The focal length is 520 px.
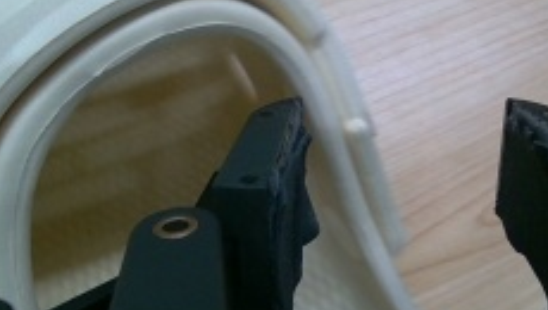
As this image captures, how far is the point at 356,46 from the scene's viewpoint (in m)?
0.196

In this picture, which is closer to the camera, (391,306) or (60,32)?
(60,32)

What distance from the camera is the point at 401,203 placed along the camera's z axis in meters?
0.182

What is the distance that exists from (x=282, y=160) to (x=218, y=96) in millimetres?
105

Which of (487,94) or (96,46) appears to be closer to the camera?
(96,46)

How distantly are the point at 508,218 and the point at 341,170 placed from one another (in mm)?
52

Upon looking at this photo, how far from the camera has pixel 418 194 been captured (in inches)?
7.26

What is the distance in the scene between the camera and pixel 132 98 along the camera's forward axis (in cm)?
18.2

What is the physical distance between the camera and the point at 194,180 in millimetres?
177

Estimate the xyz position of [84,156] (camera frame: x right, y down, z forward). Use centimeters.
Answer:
(-6.0, 0.0, 17.6)

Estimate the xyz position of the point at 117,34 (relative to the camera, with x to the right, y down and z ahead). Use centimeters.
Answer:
(-3.0, -2.3, 10.4)

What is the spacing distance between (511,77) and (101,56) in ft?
0.536

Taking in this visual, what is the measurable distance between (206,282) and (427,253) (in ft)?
0.436

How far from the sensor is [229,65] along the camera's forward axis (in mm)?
188

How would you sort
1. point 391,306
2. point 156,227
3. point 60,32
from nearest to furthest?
point 156,227 → point 60,32 → point 391,306

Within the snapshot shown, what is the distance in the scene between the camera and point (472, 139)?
0.631ft

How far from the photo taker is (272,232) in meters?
0.078

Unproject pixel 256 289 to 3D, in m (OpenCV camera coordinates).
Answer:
(-0.002, 0.020, 0.079)

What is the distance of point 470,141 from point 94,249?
137 millimetres

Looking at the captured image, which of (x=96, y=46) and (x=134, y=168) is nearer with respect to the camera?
(x=96, y=46)

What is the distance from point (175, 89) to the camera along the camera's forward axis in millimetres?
184

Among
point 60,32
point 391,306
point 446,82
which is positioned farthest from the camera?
point 446,82

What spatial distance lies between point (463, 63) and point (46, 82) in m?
0.155
